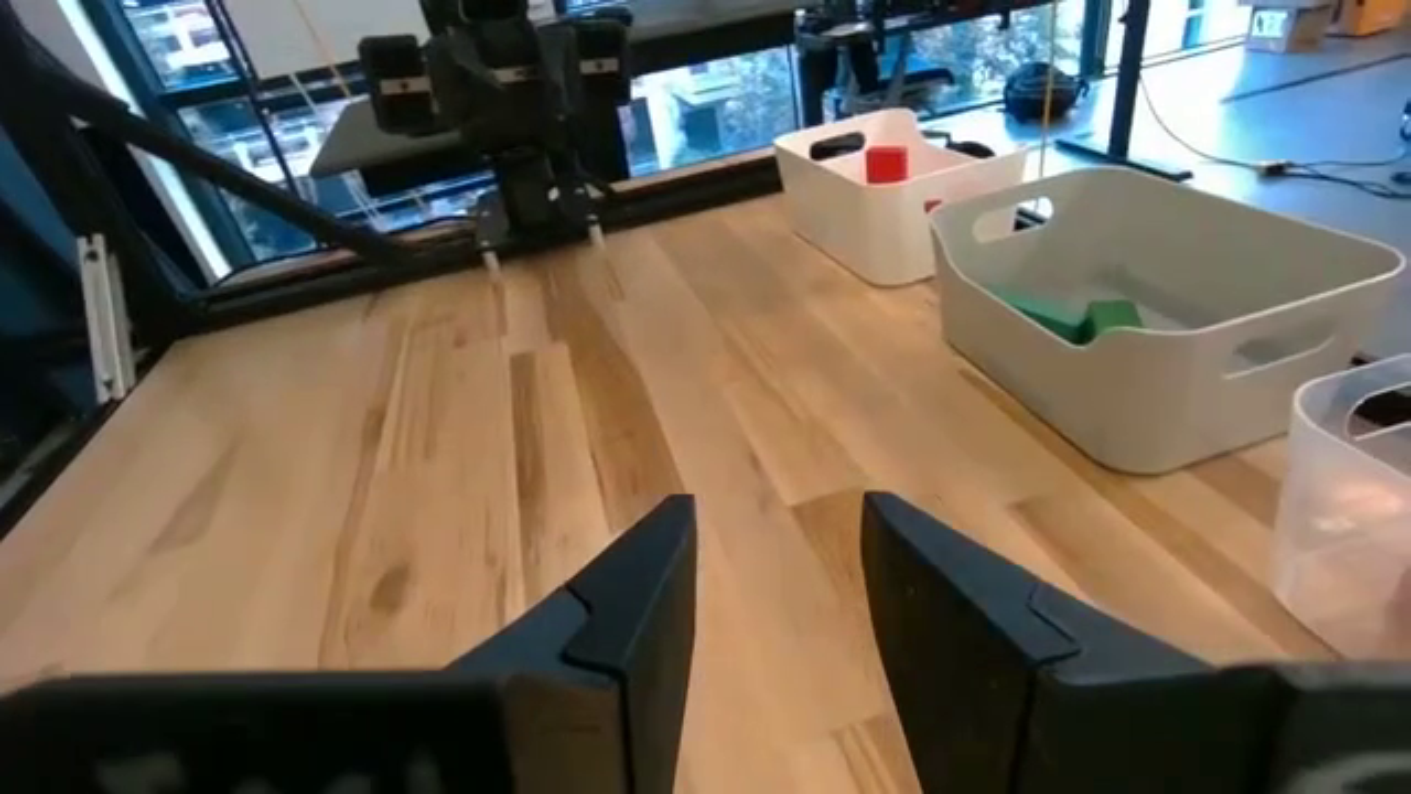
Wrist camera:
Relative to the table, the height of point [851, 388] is 0.0 centimeters.
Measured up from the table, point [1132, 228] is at 4.7 centimeters.
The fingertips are 16.5 centimeters off the table.
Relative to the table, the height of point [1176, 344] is 7.8 centimeters.
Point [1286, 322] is 7.5 centimeters above the table.
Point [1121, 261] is 2.5 centimeters above the table.
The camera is 24.0 centimeters above the table.
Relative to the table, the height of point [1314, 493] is 5.8 centimeters.
